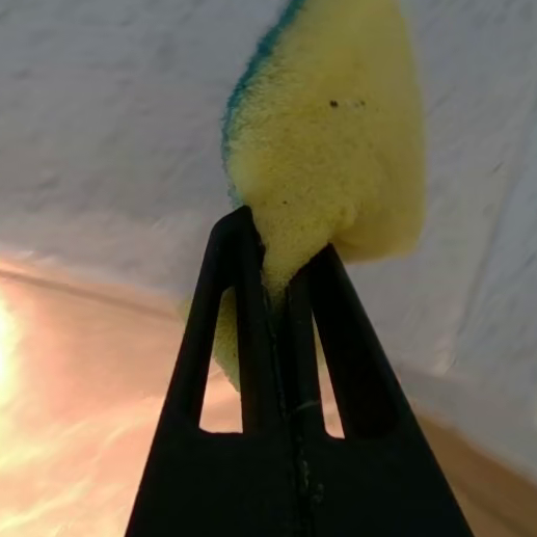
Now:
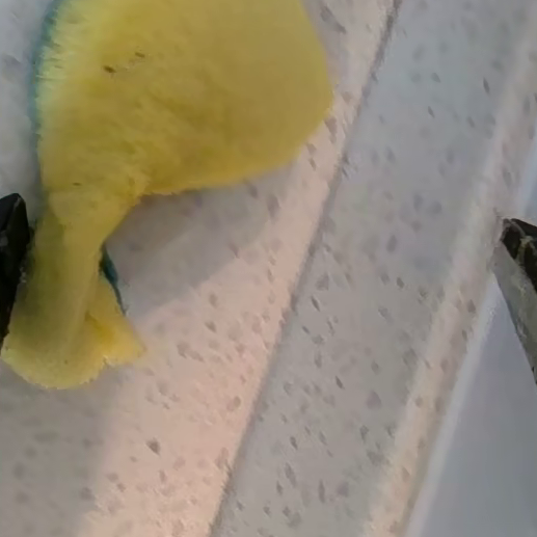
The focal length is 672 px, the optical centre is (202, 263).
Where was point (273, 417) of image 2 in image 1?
[522, 182]
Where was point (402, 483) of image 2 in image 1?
out of view
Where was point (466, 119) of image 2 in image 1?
out of view
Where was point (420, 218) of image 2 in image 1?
out of view
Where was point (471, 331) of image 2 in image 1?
out of view
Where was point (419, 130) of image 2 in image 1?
out of view
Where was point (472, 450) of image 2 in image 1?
out of view
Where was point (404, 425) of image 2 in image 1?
out of view
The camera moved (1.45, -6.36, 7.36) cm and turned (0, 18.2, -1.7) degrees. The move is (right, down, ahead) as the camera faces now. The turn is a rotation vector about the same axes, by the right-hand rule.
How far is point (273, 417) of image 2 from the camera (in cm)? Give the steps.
Same point in image 1: (522, 182)
Lens distortion: small
Corrected for the turn = (522, 182) rotated by (0, -18.2, 1.7) degrees = (290, 195)
Parallax in y = 195 - 417 = -222 px
Pixels from centre = 195 - 263 = -68 px
Depth = (focal length * move down - pixels from centre * move ahead) / parallax = (672 * (-6.36) - (-68) * 7.36) / (-222) = (-4273.92 - (-500.48)) / (-222) = -3773.44 / (-222) = 17.0 cm
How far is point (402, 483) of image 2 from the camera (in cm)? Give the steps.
Same point in image 1: out of view, so can't triangulate
Depth by eye ≈ 14.8 cm
